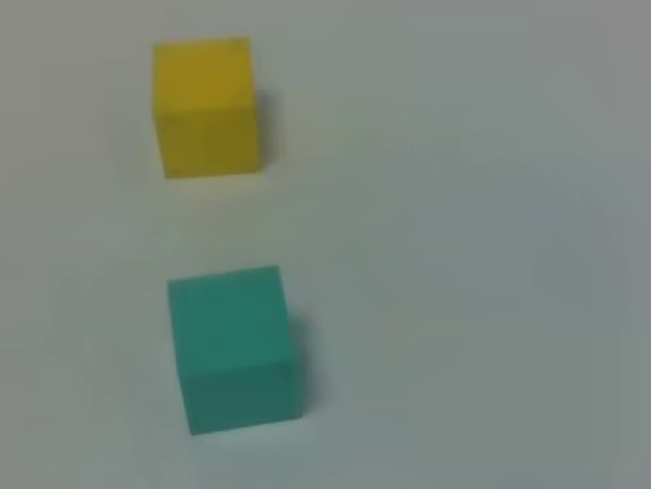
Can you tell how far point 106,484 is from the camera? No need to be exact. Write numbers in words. thirty-nine centimetres
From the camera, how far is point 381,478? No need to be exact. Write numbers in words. thirty-nine centimetres
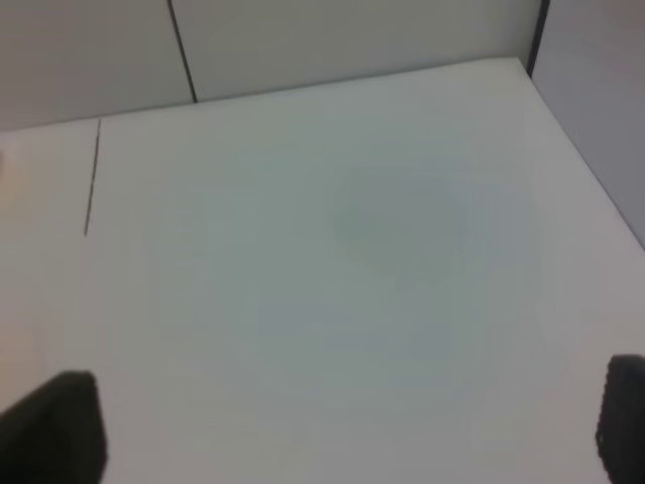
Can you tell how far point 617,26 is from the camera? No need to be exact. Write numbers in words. fifty-two centimetres
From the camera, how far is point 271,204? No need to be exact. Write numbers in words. fifty-eight centimetres
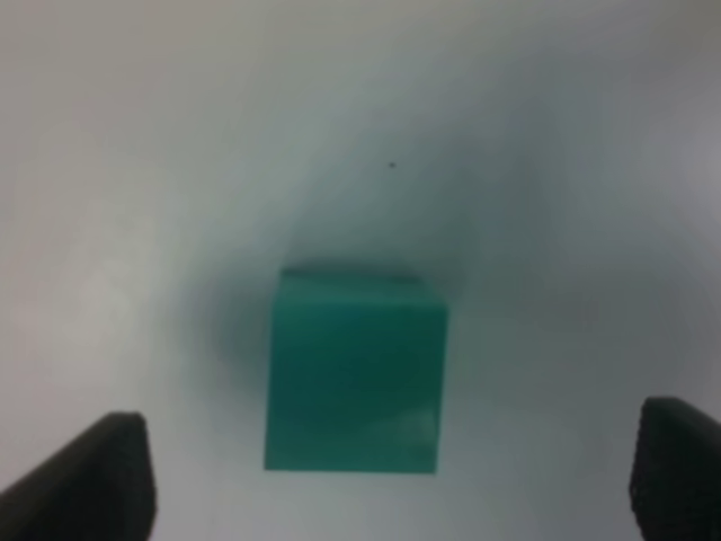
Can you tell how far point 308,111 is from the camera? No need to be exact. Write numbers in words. eighteen centimetres
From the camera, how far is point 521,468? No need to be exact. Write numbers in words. nineteen centimetres
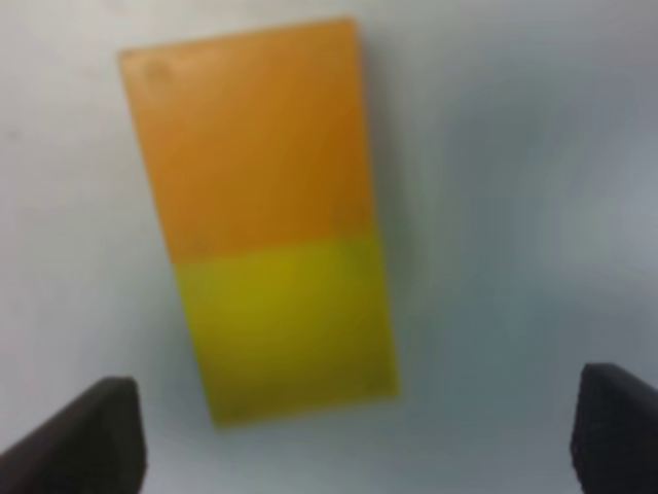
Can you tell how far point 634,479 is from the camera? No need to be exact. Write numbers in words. ten centimetres
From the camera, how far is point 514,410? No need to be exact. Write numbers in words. eighteen centimetres
